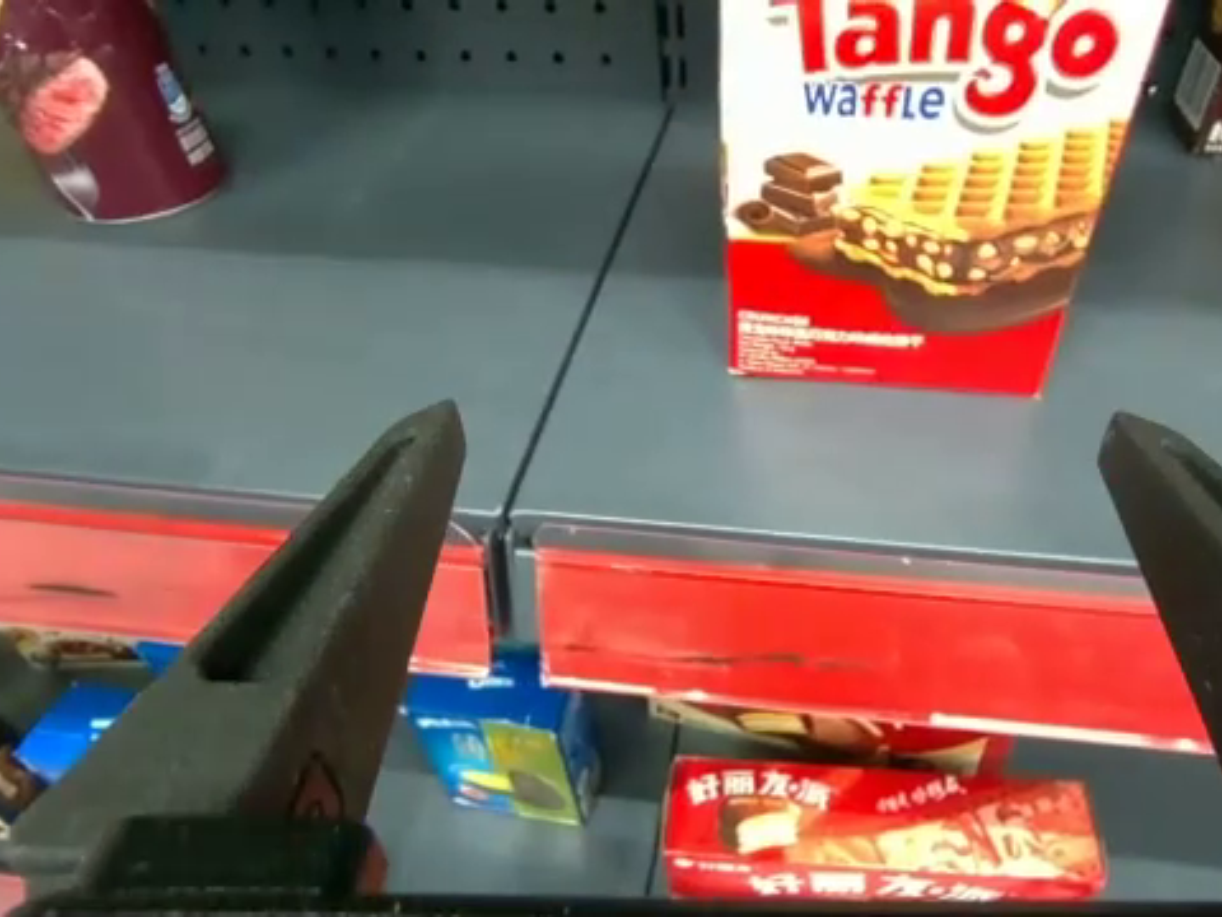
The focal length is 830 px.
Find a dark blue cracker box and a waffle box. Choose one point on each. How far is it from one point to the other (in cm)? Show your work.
Dark blue cracker box: pixel (505, 727), depth ≈ 44.8 cm
Waffle box: pixel (927, 113), depth ≈ 19.6 cm
Offset across the image ≈ 28.2 cm
Depth offset = 44.8 - 19.6 = 25.2 cm
Total distance = √(offset across the image² + depth offset²) = √(28.2² + 25.2²) = 37.8 cm
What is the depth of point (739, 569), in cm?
21.8
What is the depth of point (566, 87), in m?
0.420
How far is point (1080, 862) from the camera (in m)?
0.430
